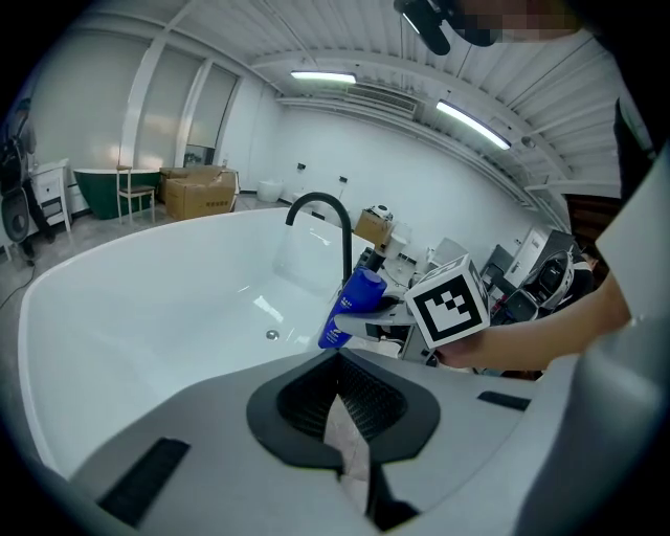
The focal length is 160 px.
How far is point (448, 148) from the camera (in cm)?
226.4
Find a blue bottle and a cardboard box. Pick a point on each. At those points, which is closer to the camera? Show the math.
Blue bottle: pixel (363, 289), depth ≈ 21.8 cm
Cardboard box: pixel (375, 229), depth ≈ 283.7 cm
Depths: 21.8 < 283.7
Closer: blue bottle
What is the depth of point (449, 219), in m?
2.997
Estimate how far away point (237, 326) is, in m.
0.745
